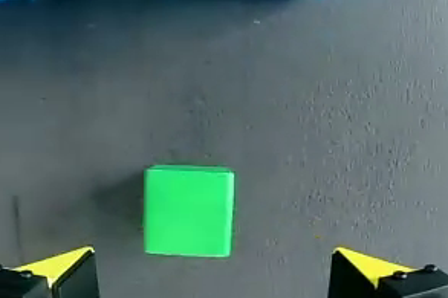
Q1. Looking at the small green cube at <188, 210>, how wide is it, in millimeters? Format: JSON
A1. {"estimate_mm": 29}

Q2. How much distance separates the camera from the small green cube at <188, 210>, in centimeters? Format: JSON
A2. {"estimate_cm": 10.6}

